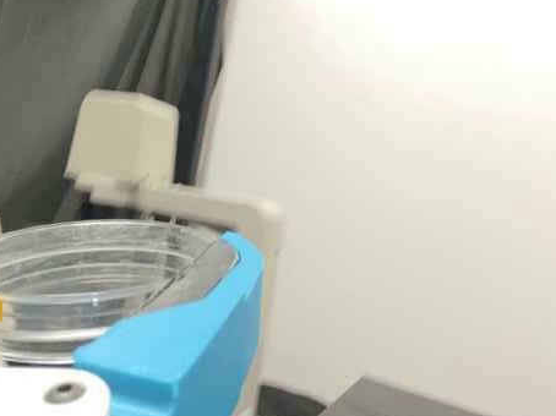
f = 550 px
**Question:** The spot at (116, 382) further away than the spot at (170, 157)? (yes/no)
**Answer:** No.

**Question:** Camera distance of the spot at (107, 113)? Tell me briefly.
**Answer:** That's 35.3 centimeters.

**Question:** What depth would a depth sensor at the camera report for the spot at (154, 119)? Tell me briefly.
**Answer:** I'd say 35.8 centimeters.

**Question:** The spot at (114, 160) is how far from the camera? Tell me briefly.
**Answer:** Around 34.9 centimeters.

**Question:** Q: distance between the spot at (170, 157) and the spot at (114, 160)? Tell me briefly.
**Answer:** roughly 4.3 centimeters

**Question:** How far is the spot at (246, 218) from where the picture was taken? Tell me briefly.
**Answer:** I'd say 33.0 centimeters.

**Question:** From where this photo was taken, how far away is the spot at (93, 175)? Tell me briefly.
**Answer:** Estimated at 35.3 centimeters.

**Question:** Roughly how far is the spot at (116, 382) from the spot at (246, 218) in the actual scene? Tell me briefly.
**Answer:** It's about 26.1 centimeters.

